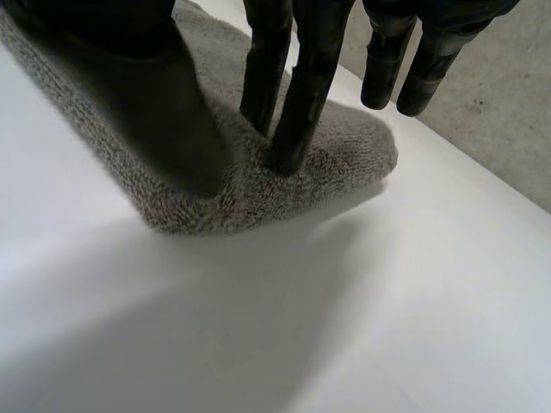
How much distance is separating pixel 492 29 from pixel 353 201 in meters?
0.421

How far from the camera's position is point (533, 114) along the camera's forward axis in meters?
0.516

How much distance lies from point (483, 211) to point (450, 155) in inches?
4.87

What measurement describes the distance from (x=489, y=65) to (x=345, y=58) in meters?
0.257

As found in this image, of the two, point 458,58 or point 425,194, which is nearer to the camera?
point 425,194

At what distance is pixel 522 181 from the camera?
540 mm

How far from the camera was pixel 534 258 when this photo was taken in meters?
0.412

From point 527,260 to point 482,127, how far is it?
253mm

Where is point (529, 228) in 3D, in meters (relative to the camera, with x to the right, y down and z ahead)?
(0.354, 0.034, 0.463)

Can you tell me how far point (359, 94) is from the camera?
0.588 m

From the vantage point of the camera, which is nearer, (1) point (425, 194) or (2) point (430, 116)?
(1) point (425, 194)

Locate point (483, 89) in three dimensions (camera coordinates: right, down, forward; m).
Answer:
(0.345, -0.186, 0.549)

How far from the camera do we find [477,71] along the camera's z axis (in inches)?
21.65

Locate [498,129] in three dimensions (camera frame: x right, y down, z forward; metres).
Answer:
(0.368, -0.121, 0.547)

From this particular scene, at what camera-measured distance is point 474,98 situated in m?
0.559

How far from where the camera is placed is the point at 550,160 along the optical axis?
513mm

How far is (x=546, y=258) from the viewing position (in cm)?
42.2

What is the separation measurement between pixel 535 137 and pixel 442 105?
148 millimetres

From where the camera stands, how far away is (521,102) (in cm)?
52.2

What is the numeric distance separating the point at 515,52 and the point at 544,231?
0.275 meters
